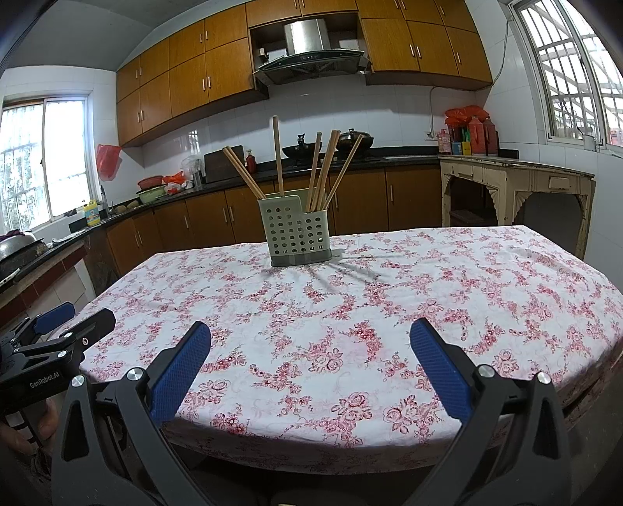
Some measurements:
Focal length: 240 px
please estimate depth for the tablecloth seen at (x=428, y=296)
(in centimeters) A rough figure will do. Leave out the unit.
33
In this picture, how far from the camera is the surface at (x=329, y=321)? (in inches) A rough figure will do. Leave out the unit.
12
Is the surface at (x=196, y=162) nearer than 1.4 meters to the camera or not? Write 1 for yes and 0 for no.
0
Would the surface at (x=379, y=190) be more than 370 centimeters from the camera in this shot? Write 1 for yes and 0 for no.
0
